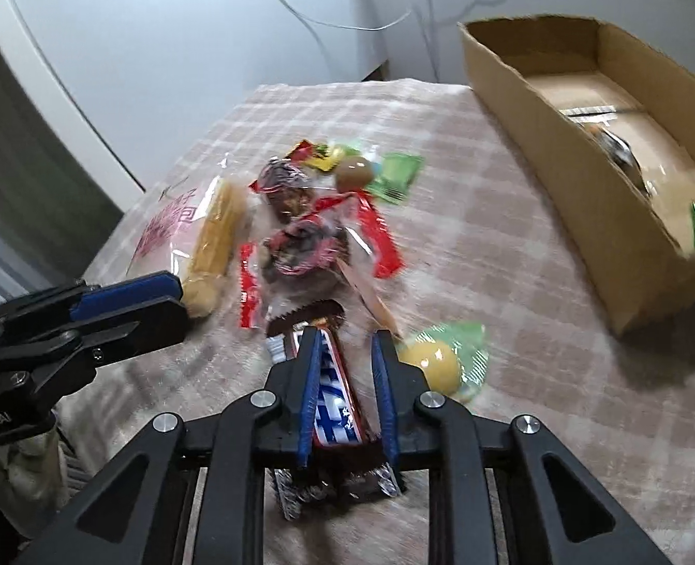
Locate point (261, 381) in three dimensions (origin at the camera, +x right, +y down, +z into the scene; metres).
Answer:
(-0.042, 0.049, 0.147)

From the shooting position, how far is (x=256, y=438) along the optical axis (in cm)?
6.8

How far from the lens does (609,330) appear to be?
0.106 meters

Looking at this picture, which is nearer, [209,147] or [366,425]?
[366,425]

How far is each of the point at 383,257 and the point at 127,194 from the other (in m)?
0.355

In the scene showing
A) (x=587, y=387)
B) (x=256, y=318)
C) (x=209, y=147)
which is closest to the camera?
(x=587, y=387)

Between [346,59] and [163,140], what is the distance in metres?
0.412

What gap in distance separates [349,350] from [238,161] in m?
0.226

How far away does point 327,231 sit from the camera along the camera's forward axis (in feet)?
0.493

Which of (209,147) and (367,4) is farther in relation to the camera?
(367,4)

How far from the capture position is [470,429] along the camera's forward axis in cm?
6.7

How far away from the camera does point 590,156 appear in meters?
0.088

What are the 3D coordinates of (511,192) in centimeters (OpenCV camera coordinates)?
(9.5, -5.0, 16.2)

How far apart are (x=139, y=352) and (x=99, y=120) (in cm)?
34.2

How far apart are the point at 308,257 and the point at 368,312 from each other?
0.039 meters

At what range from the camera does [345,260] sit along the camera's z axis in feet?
0.500

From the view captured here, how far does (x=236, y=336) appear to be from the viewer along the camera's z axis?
166 millimetres

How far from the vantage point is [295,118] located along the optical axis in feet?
0.955

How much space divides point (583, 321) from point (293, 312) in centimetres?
13.7

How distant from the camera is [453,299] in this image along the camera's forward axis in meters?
0.142

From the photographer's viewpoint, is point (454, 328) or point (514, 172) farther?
point (514, 172)

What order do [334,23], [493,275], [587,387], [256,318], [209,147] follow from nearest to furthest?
[587,387] → [493,275] → [256,318] → [209,147] → [334,23]

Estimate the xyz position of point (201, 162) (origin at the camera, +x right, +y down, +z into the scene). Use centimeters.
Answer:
(-16.4, -13.2, 31.1)
